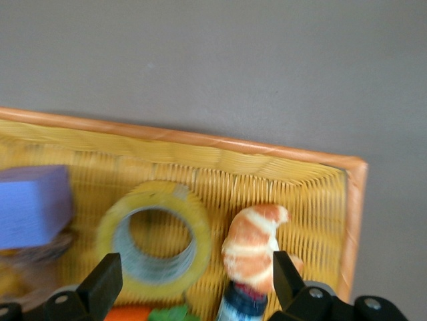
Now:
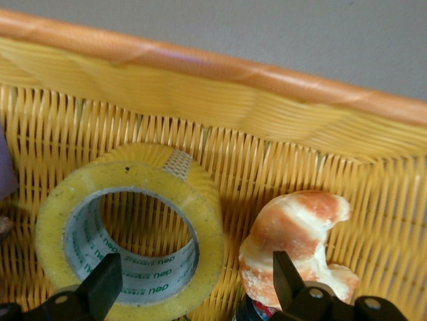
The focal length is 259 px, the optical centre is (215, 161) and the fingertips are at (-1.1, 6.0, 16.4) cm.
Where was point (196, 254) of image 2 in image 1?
[193, 247]
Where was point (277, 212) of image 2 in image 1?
[242, 218]
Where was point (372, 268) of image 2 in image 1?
[310, 252]
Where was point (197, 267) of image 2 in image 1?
[194, 255]
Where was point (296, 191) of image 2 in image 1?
[255, 205]
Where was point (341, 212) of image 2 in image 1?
[282, 216]
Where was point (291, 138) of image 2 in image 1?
[248, 172]
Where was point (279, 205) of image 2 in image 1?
[243, 213]
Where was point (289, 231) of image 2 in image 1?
[249, 228]
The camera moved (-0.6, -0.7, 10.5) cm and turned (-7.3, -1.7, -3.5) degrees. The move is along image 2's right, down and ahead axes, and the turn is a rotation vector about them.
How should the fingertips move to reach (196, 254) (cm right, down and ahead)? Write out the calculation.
In image 1: (193, 247)
Lens distortion: small
With the camera's turn undone = (193, 247) rotated by (7.3, 1.7, 3.5) degrees = (197, 210)
Disparity in y = 210 - 254 = -44 px
Pixels from centre = 210 - 161 = 49 px
Depth = (focal length * move down - pixels from centre * move ahead) / disparity = (259 * (-0.7) - 49 * 10.5) / (-44) = (-181.3 - 514.5) / (-44) = -695.8 / (-44) = 15.8 cm
Right of the camera = (x - centre x) * depth / focal length = (196 - 215) * 15.8 / 259 = -1.2 cm
Down from the camera = (y - centre y) * depth / focal length = (254 - 161) * 15.8 / 259 = 5.7 cm
From the fingertips = (right, down, depth) - fingertips = (-1.2, 5.7, 15.8) - (-1.1, 6.0, 16.4) = (-0.1, -0.3, -0.6) cm
If I closed now, would that point be between the fingertips? yes
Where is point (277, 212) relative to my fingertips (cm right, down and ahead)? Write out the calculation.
In image 1: (242, 218)
Lens distortion: small
With the camera's turn undone = (242, 218) rotated by (7.3, 1.7, 3.5) degrees = (247, 186)
Disparity in x = 247 - 277 = -30 px
Pixels from centre = 247 - 215 = 32 px
Depth = (focal length * move right - pixels from centre * move ahead) / disparity = (259 * (-0.6) - 32 * 10.5) / (-30) = (-155.4 - 336) / (-30) = -491.4 / (-30) = 16.4 cm
Right of the camera = (x - centre x) * depth / focal length = (277 - 215) * 16.4 / 259 = 3.9 cm
Down from the camera = (y - centre y) * depth / focal length = (212 - 161) * 16.4 / 259 = 3.2 cm
From the fingertips = (right, down, depth) - fingertips = (3.9, 3.2, 16.4) - (-1.1, 6.0, 16.4) = (5.0, -2.8, 0.0) cm
If I closed now, would that point be between the fingertips? no
